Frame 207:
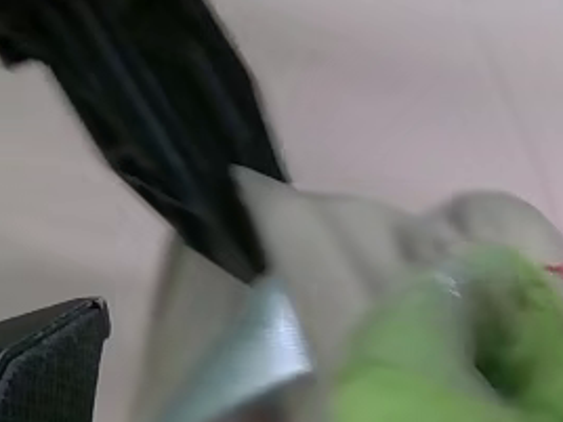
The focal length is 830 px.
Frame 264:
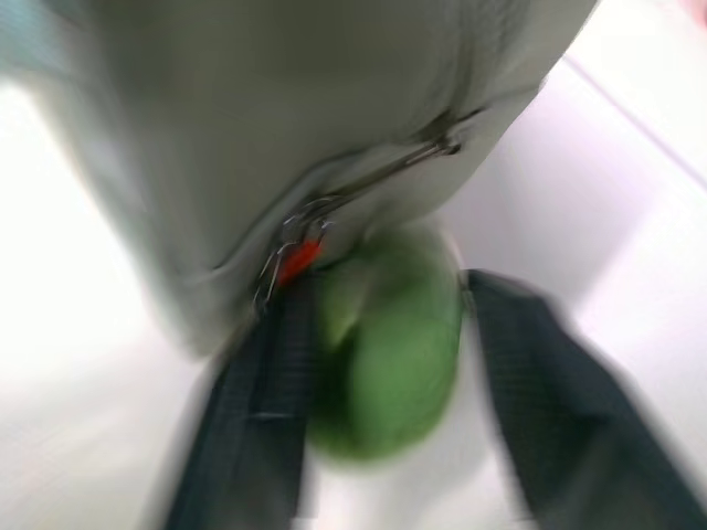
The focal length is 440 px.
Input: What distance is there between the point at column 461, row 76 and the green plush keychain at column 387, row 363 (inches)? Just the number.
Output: 2.0
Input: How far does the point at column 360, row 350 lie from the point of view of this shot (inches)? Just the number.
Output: 3.1
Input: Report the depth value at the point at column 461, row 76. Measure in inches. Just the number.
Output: 2.8
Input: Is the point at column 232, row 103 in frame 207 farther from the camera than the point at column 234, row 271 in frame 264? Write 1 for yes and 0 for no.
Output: 1
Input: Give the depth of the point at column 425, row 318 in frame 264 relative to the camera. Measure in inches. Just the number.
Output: 3.3
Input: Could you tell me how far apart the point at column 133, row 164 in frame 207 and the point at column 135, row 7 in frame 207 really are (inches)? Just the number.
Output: 1.2
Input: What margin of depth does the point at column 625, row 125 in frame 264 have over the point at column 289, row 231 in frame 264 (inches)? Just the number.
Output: 5.1
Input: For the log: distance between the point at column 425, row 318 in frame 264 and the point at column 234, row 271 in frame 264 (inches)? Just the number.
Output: 1.4
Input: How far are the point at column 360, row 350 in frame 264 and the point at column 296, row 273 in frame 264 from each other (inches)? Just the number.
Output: 0.7
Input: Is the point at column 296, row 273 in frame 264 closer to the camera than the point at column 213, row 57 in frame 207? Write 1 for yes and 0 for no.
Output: 1
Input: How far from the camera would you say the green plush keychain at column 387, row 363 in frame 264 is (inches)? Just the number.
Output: 3.1
